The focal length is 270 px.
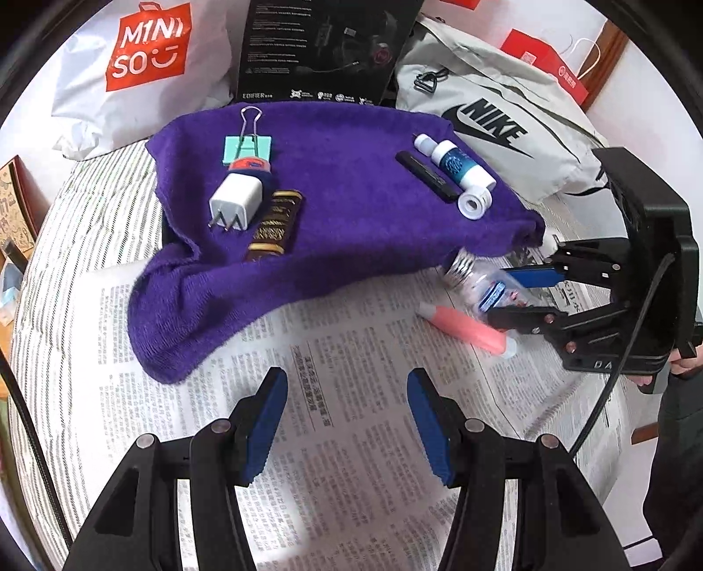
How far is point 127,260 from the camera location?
5.67 inches

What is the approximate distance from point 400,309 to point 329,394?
2.93 inches

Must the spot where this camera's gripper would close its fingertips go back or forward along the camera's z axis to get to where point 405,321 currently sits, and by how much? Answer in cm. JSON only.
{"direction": "forward", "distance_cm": 4.6}

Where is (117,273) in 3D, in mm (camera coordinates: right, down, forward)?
(-159, -22, 134)

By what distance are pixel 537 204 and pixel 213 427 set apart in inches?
19.47

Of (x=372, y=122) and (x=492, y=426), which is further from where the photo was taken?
(x=372, y=122)

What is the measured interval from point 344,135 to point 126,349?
289 mm

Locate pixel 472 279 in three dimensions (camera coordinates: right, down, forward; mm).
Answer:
(87, -18, 173)

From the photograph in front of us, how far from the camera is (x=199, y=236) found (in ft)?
0.50

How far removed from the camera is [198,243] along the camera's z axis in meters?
0.14

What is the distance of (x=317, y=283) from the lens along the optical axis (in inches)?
6.17

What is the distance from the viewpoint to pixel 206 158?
19.2cm

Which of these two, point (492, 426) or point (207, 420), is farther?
point (492, 426)

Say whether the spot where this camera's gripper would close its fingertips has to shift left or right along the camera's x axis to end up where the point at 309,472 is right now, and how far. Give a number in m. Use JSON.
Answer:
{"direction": "left", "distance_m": 0.020}

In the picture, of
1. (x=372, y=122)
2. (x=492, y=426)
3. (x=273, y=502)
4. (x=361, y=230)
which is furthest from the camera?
(x=372, y=122)

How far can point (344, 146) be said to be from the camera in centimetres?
25.1

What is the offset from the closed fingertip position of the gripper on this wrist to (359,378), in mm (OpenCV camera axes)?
(7, 7, 21)

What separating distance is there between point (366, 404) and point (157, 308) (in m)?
0.12

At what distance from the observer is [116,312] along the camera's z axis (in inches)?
4.86

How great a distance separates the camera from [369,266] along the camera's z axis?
0.17 metres

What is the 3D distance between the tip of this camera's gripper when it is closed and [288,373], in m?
0.04

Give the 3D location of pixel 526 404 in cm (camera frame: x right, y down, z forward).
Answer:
(13.9, 7.7, 16.6)

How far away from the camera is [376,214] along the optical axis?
8.26 inches

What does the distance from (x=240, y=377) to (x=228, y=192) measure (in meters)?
0.12

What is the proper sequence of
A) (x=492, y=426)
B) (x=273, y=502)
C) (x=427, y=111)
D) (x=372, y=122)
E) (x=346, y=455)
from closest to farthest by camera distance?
(x=273, y=502)
(x=346, y=455)
(x=492, y=426)
(x=372, y=122)
(x=427, y=111)

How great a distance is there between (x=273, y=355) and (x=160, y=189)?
13.2cm

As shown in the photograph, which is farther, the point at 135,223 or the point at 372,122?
the point at 372,122
